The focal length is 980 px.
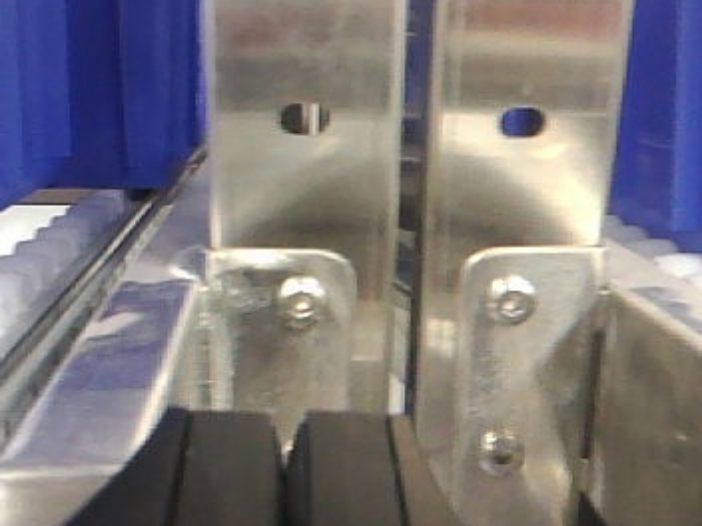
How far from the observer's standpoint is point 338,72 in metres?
0.236

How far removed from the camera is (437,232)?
25.4 cm

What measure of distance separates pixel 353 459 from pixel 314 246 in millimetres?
152

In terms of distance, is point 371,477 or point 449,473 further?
point 449,473

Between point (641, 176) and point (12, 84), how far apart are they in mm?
312

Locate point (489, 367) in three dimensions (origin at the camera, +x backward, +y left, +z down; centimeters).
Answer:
(-25.6, -3.5, 2.7)

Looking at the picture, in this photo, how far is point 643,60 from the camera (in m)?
0.497

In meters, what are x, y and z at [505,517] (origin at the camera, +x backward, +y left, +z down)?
(-0.276, -0.042, 0.070)

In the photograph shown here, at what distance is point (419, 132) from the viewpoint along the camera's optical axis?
263mm

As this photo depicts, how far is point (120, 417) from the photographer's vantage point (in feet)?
0.528

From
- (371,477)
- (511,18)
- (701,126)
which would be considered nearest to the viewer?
(371,477)

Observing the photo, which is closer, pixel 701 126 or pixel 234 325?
pixel 234 325

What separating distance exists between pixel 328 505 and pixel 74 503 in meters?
0.059

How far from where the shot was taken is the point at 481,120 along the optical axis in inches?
9.60

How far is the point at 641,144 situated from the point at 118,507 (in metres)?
0.461

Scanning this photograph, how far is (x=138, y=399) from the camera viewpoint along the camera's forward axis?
17.4 cm

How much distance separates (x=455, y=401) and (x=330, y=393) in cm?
3.4

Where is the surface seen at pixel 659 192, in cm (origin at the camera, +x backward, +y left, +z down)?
(-48.5, -14.5, -3.4)

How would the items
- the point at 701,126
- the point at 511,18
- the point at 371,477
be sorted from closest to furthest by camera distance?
the point at 371,477
the point at 511,18
the point at 701,126

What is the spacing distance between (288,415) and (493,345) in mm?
62

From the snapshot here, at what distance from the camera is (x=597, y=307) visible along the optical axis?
261 millimetres

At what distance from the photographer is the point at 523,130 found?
0.247m

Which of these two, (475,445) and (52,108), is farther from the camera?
(52,108)
